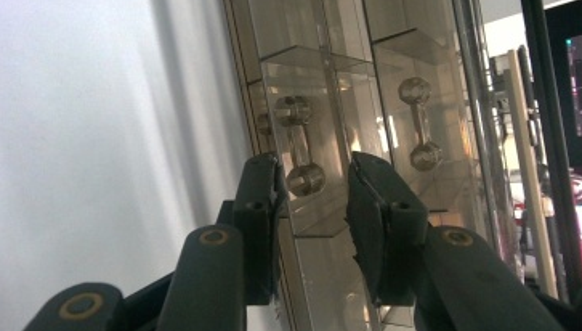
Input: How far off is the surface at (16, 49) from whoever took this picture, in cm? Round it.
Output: About 10 cm.
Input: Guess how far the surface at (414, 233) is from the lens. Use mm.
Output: About 74 mm.
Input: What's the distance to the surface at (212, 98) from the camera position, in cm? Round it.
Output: About 17 cm.
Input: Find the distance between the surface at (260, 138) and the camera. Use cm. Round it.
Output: About 18 cm.
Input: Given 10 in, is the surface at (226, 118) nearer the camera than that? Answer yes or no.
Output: Yes.
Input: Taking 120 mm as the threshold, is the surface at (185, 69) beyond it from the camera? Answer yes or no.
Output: Yes.
